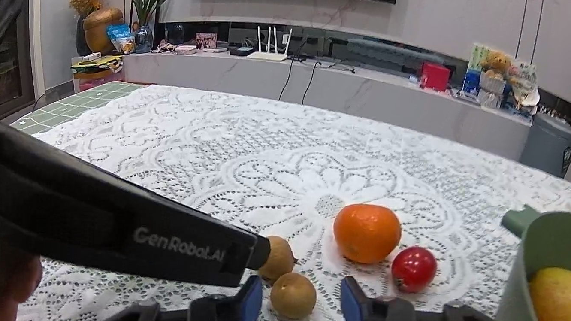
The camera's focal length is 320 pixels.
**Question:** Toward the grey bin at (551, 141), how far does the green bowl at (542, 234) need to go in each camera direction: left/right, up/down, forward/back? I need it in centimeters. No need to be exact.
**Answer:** right: 93 cm / up: 30 cm / forward: 91 cm

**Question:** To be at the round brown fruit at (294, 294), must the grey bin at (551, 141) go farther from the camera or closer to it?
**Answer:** closer

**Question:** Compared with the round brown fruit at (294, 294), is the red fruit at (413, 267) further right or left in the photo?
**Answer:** right

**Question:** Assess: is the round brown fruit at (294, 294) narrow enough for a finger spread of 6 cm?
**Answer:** yes

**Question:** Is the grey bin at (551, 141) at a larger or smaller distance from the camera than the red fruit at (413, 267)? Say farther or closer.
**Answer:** farther

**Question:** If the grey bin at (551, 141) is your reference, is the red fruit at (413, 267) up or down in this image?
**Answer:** down

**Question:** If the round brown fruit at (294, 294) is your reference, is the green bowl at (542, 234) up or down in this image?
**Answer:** up

